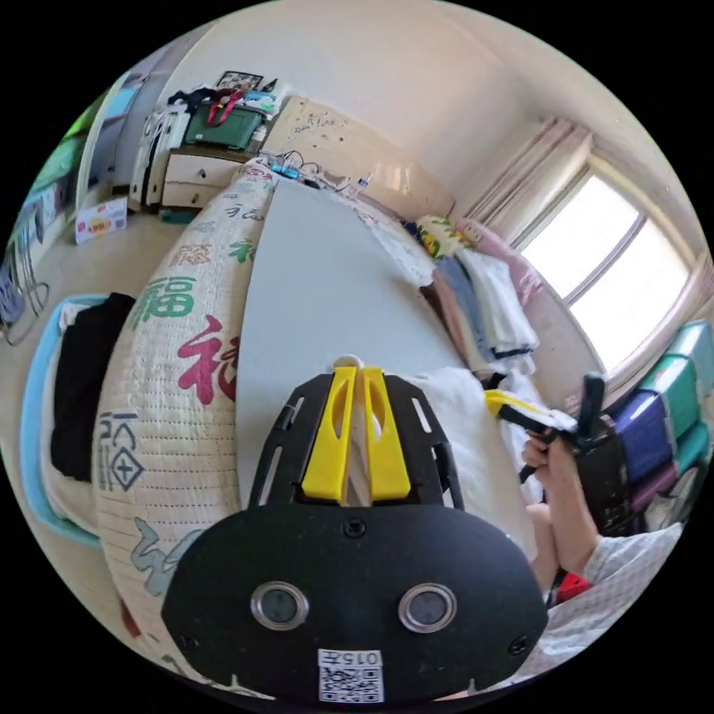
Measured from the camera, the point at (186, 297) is 185 millimeters away.
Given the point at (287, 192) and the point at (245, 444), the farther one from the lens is the point at (287, 192).
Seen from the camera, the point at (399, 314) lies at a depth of 402 millimeters.
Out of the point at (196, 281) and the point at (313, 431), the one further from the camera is the point at (196, 281).
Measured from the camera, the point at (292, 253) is 332 millimeters away.
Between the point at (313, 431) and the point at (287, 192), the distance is 873 millimeters.
